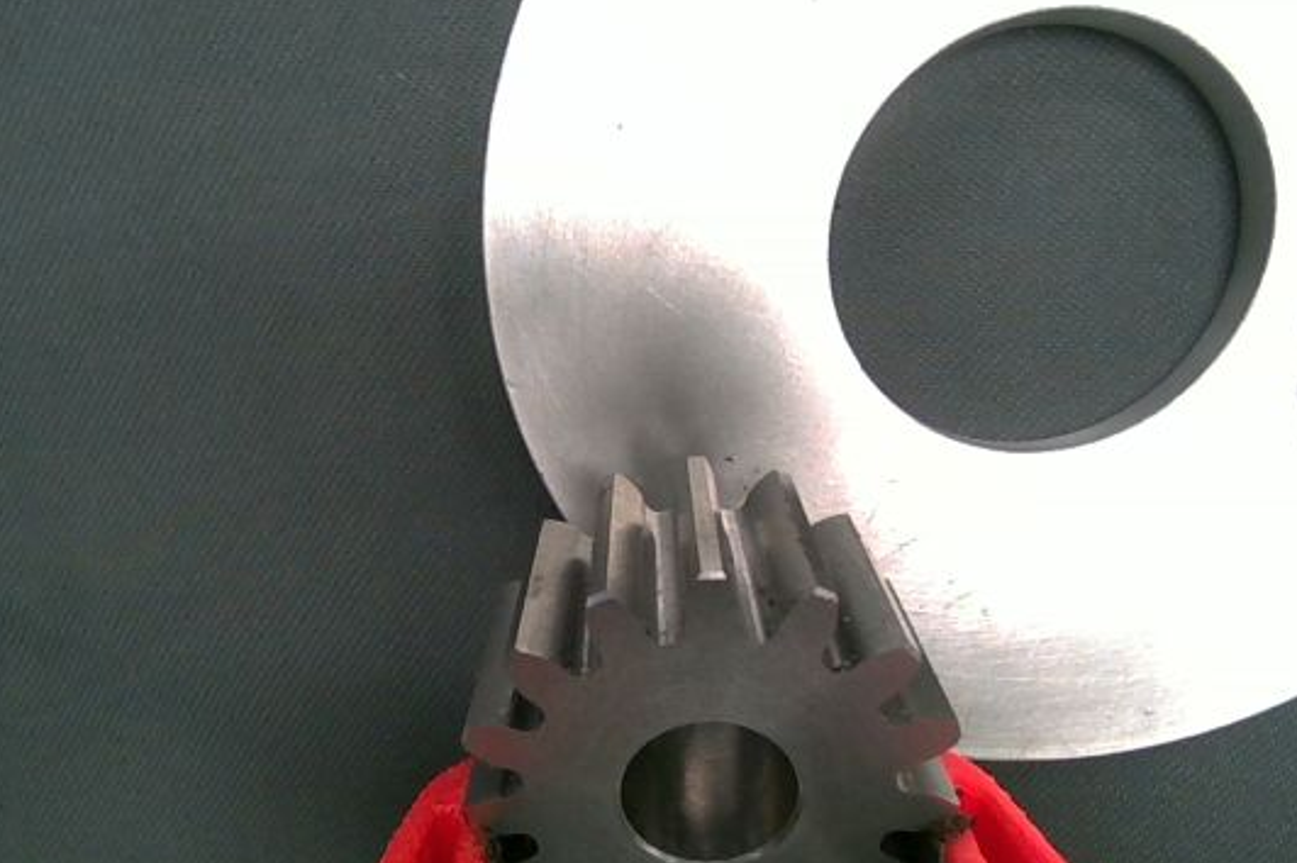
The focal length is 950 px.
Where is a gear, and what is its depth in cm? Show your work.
Location: (669, 700)
Edges: (505, 835), (899, 612)
Apparent span = √((899 - 505)² + (835 - 612)²) = 453 px
Real span ≈ 3.8 cm
Depth = focal length · real span / apparent span = 950 · 3.8 / 453 = 8.0 cm
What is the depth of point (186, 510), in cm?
14.0
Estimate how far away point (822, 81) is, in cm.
10.8
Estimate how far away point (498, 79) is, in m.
0.116
